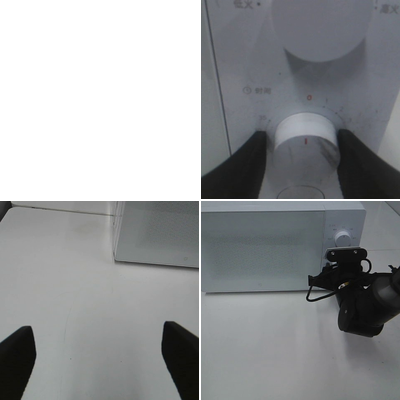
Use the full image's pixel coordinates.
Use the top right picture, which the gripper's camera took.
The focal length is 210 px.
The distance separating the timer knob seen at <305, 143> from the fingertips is 1.6 centimeters.
